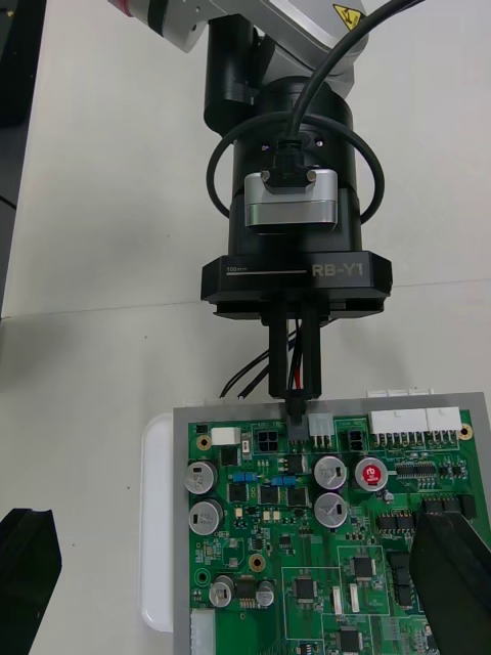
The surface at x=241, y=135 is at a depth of 25.0 centimeters.
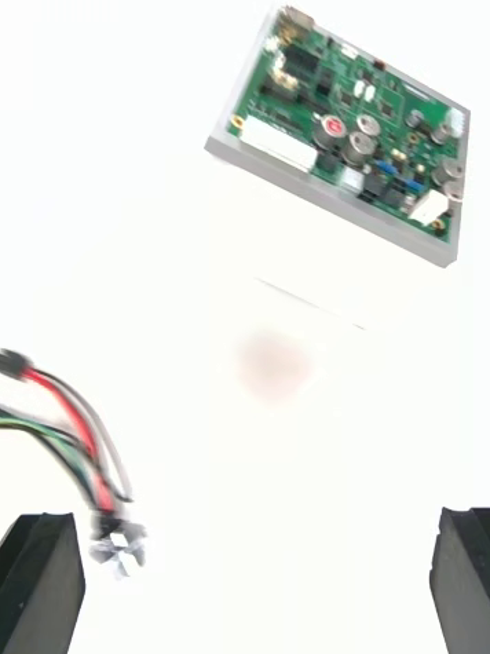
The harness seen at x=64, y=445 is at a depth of 37.9 centimeters.
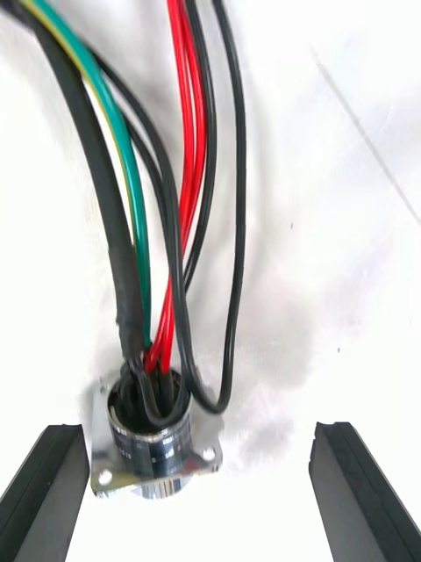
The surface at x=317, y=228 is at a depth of 9.4 centimeters.
